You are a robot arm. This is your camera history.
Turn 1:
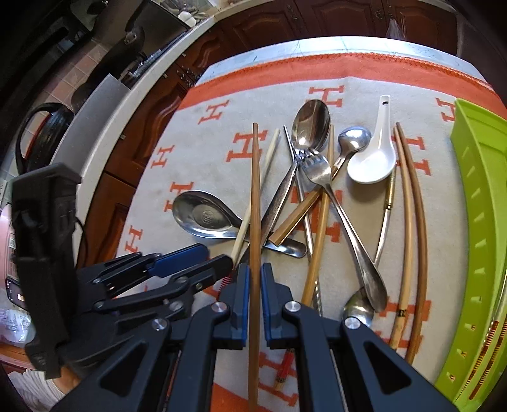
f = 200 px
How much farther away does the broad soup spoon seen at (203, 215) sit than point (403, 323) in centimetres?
Approx. 8.4 cm.
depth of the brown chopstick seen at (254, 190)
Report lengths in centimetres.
Approx. 15.0 cm.
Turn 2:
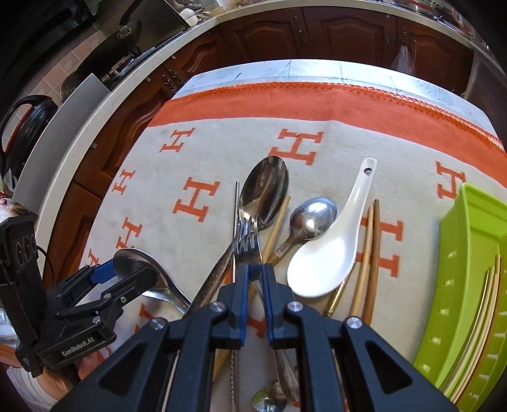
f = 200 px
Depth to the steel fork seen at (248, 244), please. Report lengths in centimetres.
Approx. 14.6 cm.
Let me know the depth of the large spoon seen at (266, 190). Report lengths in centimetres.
Approx. 15.1 cm.
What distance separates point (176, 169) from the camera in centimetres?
Approx. 22.2 cm.
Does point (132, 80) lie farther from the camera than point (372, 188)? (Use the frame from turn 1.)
Yes.
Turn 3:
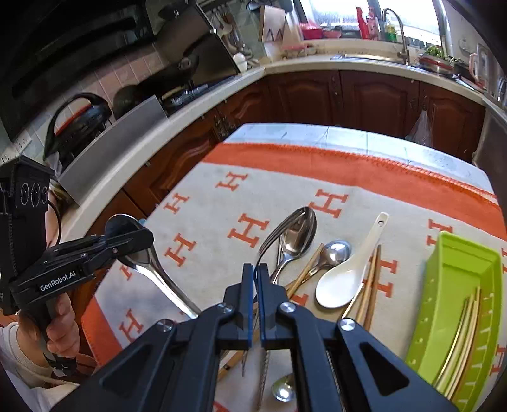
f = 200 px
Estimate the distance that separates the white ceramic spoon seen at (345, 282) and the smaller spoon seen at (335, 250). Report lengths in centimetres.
Approx. 4.1 cm.
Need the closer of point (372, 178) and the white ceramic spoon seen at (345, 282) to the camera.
The white ceramic spoon seen at (345, 282).
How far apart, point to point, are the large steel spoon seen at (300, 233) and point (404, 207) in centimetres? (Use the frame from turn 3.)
Approx. 15.8 cm.
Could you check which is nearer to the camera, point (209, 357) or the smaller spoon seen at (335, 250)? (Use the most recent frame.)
Point (209, 357).
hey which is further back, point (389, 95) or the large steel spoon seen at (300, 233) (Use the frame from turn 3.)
Point (389, 95).
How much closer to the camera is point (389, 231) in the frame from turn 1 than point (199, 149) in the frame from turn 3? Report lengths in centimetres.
45.1 cm.
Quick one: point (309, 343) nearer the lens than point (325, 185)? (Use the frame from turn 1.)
Yes.
